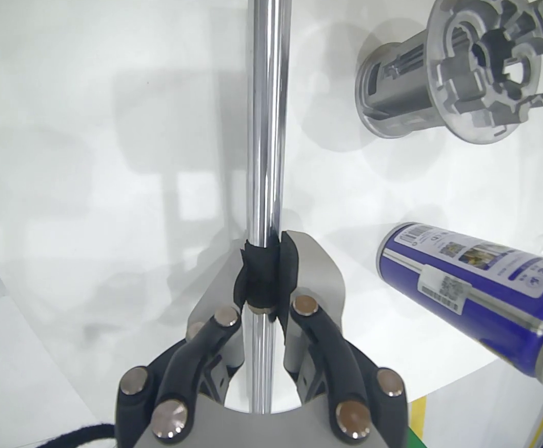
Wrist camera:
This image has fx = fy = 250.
<question>closer one? the blue spray can @ (490, 297) / the spot at pixel (420, 163)
Reply in plain English.</question>
<answer>Should be the blue spray can @ (490, 297).</answer>
<question>closer one? the spot at pixel (323, 232) / the shiny metal rod @ (265, 102)
Reply in plain English.</question>
<answer>Should be the shiny metal rod @ (265, 102).</answer>
<question>closer one? the spot at pixel (467, 266) / the spot at pixel (187, 361)
Reply in plain English.</question>
<answer>Should be the spot at pixel (187, 361).</answer>
<question>I need to know: is the spot at pixel (48, 287) over 30cm from the camera? Write 1 for yes and 0 for no.</question>
<answer>0</answer>
